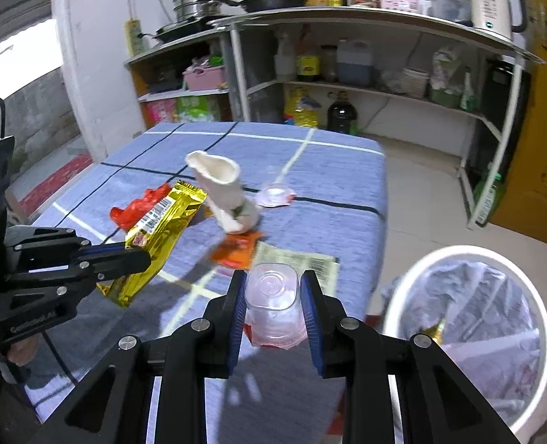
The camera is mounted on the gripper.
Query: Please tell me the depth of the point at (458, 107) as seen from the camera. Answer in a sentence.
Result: Measured from the camera, the point at (458, 107) is 707 mm away.
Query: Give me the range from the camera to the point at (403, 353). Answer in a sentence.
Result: Measured from the camera, the point at (403, 353) is 64 mm away.
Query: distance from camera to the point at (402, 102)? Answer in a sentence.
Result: The point at (402, 102) appears at a camera distance of 960 mm.
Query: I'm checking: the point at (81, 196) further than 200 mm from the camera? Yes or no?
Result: yes
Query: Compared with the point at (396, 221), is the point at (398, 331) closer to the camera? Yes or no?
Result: yes
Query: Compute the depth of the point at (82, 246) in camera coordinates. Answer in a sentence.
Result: The photo places the point at (82, 246) at a depth of 137 mm.
